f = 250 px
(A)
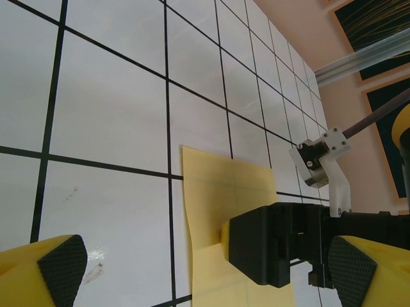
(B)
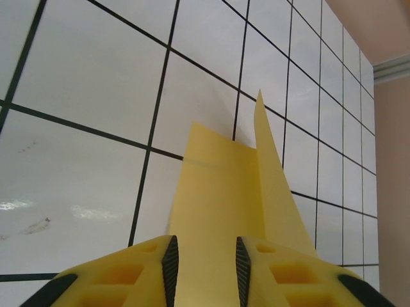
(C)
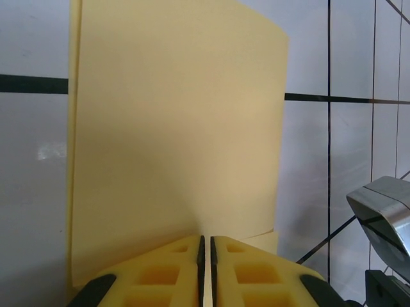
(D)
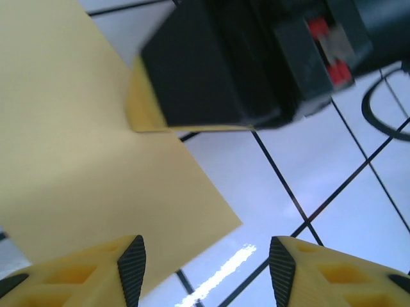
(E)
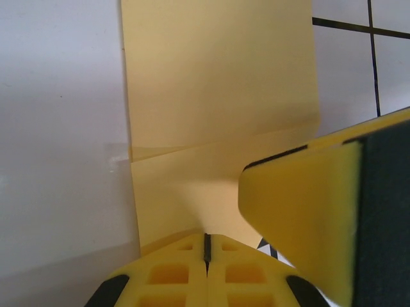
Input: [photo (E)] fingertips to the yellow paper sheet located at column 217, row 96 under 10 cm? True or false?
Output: True.
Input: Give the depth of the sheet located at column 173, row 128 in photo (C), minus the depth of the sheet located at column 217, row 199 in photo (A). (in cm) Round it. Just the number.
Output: -18
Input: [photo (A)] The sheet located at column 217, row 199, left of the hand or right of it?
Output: right
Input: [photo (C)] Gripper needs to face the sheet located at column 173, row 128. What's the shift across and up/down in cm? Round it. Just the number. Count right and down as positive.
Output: [-1, -4]
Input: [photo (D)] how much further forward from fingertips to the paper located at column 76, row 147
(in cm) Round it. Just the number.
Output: 6
